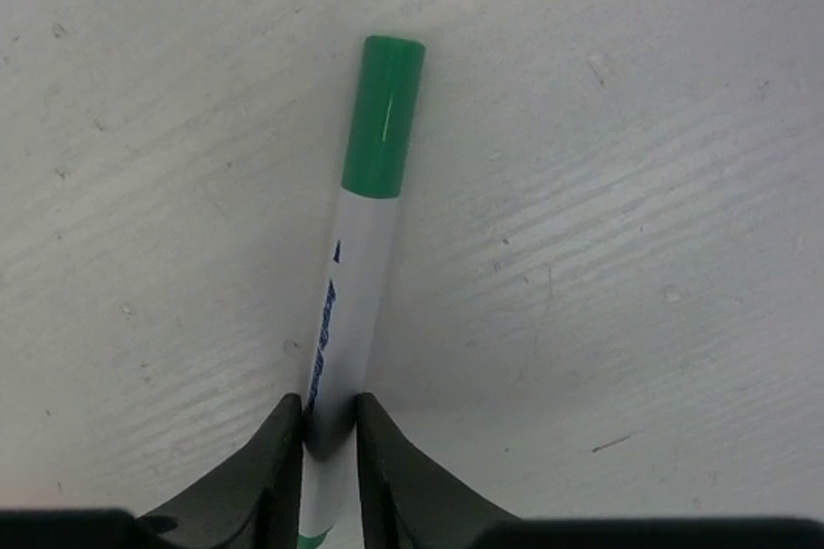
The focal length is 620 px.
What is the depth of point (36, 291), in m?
0.15
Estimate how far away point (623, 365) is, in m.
0.14
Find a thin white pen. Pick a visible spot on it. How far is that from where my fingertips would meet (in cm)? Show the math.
Where the fingertips would meet: pixel (330, 398), depth ≈ 14.9 cm
Thin white pen: pixel (355, 285), depth ≈ 13.5 cm
Forward = object depth − fingertip depth = 13.5 − 14.9 = -1.4 cm
Right of the fingertips ≈ 0.6 cm
Down from the fingertips ≈ -2.6 cm
Distance = √(forward² + right² + down²) = √((-1.4)² + 0.6² + (-2.6)²) = 3.0 cm
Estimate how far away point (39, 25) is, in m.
0.13
